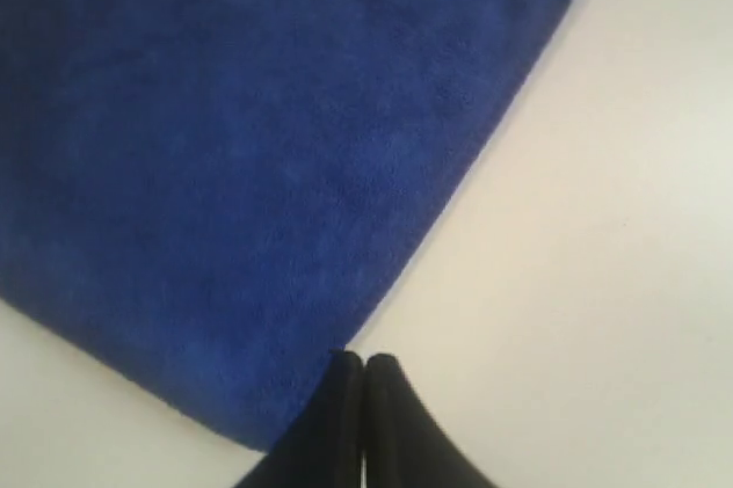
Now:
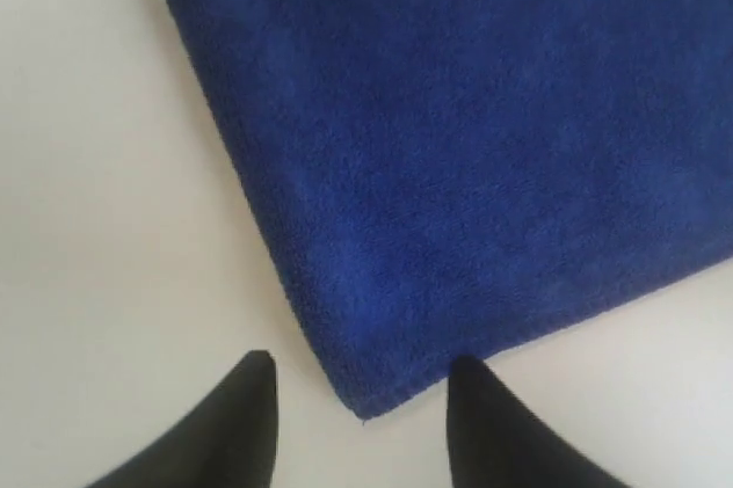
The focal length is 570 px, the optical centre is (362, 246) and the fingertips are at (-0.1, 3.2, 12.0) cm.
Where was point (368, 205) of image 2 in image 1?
[190, 313]
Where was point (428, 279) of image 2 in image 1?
[269, 330]
